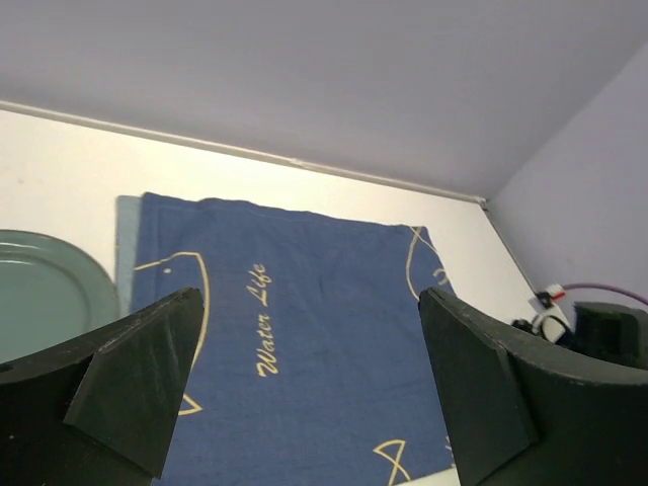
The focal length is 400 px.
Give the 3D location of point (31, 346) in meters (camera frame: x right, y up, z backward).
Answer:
(-0.292, -0.097, -0.388)

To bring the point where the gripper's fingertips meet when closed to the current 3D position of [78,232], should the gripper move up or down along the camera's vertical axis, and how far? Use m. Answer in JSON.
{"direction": "up", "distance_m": 0.037}

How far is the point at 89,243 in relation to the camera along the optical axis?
1.588 ft

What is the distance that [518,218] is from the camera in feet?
3.16

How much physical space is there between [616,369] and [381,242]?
651 mm

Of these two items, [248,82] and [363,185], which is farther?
[363,185]

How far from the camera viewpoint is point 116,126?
0.63 metres

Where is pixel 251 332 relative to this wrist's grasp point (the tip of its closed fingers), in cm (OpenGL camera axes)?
(-8.8, -8.9, -34.7)

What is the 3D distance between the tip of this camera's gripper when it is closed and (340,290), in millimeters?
456

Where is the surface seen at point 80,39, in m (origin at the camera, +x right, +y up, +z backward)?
(-0.339, 0.287, -0.539)

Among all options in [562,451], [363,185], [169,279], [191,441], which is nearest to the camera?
[562,451]

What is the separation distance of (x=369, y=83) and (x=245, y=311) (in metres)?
0.45

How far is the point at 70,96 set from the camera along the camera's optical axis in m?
0.60

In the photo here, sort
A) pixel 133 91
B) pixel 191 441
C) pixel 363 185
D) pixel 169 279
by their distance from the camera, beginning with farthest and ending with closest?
pixel 363 185 > pixel 133 91 > pixel 169 279 > pixel 191 441

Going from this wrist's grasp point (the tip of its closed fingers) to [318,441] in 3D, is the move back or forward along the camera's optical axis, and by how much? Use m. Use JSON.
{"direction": "forward", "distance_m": 0.299}

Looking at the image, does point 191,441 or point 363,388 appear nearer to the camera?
point 191,441

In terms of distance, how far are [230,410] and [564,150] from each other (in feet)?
2.85

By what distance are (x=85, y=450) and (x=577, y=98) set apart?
101.2 cm

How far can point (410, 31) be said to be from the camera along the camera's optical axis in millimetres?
634

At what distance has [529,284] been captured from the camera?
2.810 feet

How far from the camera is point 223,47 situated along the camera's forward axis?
0.59 metres

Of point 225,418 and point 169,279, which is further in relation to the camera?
point 169,279

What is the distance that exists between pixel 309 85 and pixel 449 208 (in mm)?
437

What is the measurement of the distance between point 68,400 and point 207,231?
0.50 meters

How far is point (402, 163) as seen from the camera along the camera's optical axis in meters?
0.87

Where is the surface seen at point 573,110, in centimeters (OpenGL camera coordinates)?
(53.7, 30.0, -85.2)

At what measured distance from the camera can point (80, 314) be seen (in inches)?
16.68
